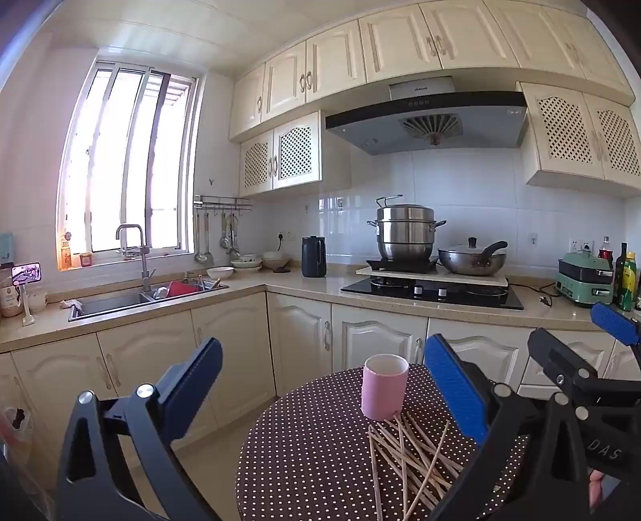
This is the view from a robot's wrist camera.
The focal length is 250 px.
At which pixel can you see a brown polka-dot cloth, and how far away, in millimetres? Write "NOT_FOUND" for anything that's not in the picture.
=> (313,453), 318 millimetres
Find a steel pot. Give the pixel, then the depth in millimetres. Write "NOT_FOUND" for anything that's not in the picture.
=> (405,233), 1015 millimetres
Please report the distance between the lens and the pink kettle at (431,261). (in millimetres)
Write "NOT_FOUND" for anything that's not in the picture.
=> NOT_FOUND
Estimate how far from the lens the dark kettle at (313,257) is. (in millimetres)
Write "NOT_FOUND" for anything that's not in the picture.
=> 1388
